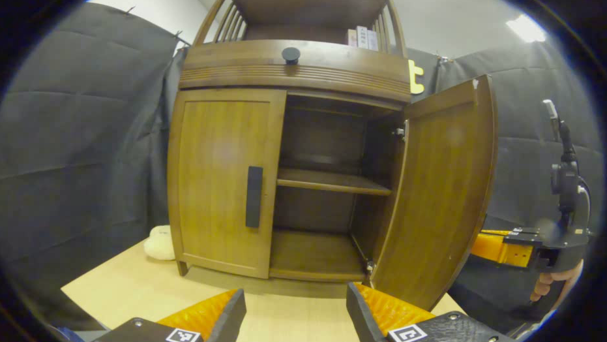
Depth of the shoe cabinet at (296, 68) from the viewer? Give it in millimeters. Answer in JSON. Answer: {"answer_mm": 452}
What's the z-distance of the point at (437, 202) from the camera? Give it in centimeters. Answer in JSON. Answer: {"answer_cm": 33.5}
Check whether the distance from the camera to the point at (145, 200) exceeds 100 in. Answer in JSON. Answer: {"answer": false}
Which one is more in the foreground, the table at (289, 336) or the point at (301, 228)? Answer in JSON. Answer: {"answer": "table at (289, 336)"}
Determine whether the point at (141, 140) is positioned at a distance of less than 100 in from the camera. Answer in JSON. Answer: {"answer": true}
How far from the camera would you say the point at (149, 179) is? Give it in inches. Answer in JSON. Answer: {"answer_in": 48.8}
